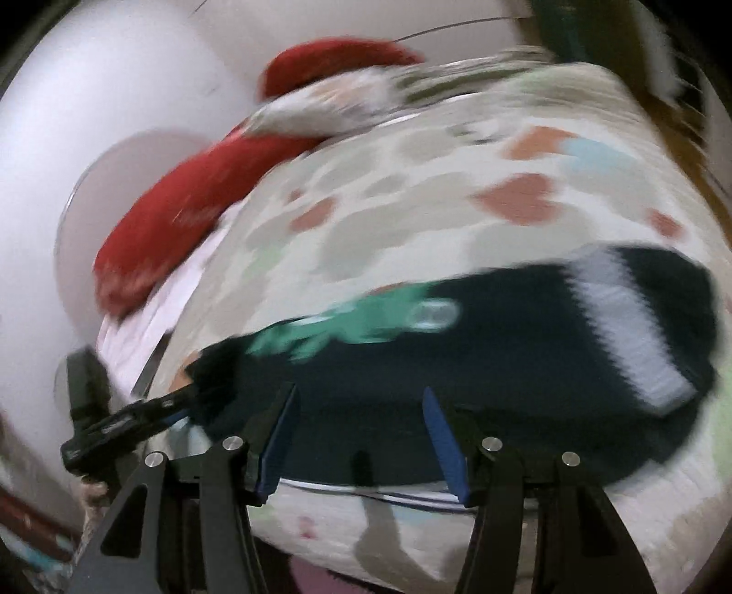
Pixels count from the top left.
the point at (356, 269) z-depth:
29 cm
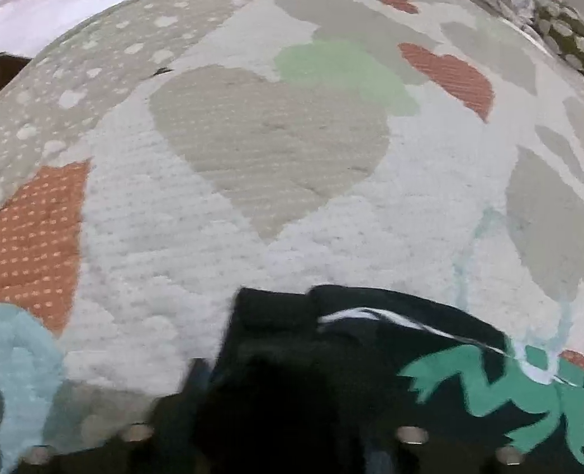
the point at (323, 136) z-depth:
17 cm
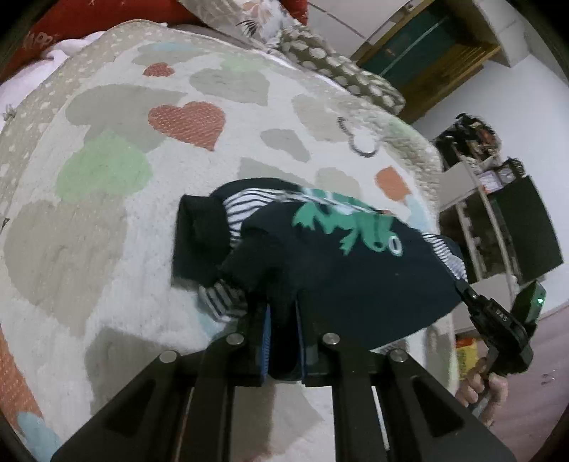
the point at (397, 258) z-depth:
21 cm
